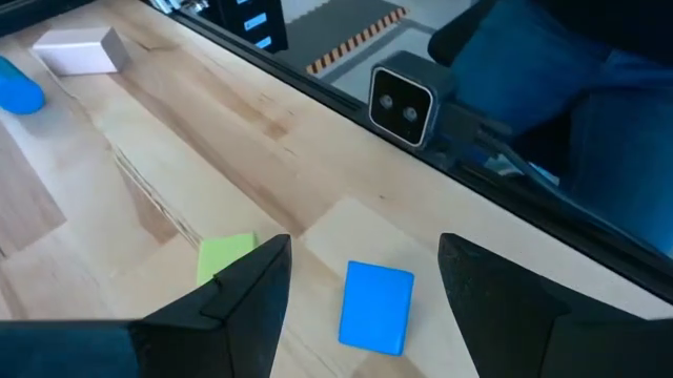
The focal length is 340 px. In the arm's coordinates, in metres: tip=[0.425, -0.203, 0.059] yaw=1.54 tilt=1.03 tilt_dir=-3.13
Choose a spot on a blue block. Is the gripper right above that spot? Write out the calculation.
Blue block: at (375, 308)
Going straight down, the gripper lands at: (372, 308)
Offset right in the image: about 0.002 m
Offset up in the image: about 0.000 m
Image right, in the arm's axes = (cos(yaw), sin(yaw)) = (cos(1.54), sin(1.54)) = (0.031, 1.000)
Image up, in the arm's axes = (-sin(yaw), cos(yaw)) = (-1.000, 0.031)
Move = offset right * image right + offset up * image up = 0.002 * (0.031, 1.000) + 0.000 * (-1.000, 0.031) = (0.000, 0.002) m
New position = tip + move = (0.425, -0.203) + (0.000, 0.002) = (0.425, -0.201) m
Distance to move = sqrt(0.000^2 + 0.002^2) = 0.002 m
Lined up (within 0.02 m)? 0.002 < 0.02, so yes
